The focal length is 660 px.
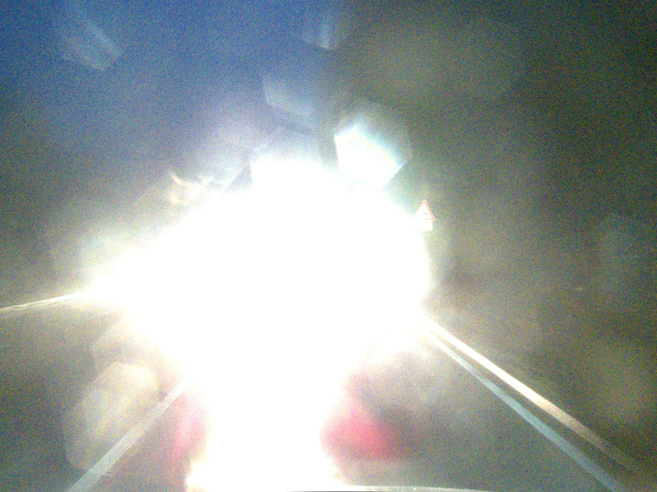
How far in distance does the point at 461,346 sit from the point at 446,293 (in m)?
10.4

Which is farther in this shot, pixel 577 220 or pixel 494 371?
pixel 577 220

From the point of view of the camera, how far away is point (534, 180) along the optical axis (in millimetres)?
17476

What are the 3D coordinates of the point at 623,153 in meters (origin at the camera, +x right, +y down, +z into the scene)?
(5.70, -1.70, 12.70)

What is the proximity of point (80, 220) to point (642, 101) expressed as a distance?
55.5 m

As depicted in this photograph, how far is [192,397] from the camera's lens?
23.7 ft

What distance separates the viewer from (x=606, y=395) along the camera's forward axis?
765 centimetres

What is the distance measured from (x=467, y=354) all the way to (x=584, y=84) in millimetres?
7149

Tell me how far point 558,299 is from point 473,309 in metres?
3.06

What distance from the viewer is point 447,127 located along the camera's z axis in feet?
101

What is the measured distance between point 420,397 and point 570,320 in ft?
43.9

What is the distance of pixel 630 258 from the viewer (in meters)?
11.6

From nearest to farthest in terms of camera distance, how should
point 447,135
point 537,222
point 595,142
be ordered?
point 595,142, point 537,222, point 447,135

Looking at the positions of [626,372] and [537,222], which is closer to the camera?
[626,372]

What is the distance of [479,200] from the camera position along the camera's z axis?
2402 centimetres

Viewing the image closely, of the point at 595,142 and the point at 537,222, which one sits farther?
the point at 537,222

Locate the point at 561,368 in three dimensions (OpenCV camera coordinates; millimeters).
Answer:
(3180, 1604, 9019)

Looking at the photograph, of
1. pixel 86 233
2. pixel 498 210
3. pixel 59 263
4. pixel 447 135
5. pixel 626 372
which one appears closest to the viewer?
pixel 626 372

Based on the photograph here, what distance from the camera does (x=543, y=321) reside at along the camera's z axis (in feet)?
40.1

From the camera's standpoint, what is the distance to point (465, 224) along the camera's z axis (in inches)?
1063

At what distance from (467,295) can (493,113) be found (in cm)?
848

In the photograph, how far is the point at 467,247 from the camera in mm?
26284

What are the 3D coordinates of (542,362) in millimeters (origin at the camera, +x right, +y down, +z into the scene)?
(3128, 1622, 9634)
